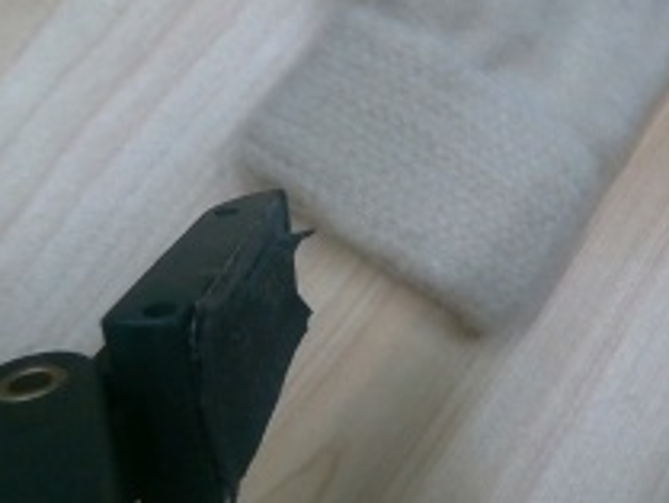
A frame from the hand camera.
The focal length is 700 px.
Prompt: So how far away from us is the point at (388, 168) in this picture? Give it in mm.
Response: approx. 157 millimetres

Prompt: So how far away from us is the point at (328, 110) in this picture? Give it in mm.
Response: approx. 162 millimetres

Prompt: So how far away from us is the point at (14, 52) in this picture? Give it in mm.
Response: approx. 179 millimetres

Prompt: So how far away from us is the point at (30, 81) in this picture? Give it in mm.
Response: approx. 177 millimetres

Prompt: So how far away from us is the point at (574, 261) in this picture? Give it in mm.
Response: approx. 169 millimetres

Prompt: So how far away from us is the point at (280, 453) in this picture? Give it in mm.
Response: approx. 154 millimetres

